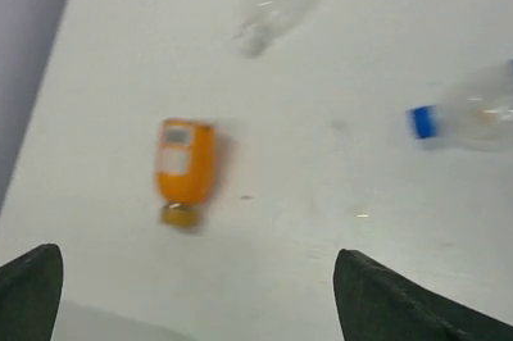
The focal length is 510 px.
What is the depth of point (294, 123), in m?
0.572
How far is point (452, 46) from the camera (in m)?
0.512
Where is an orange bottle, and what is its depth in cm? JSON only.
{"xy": [186, 158], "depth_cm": 55.2}
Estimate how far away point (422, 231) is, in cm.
47.9
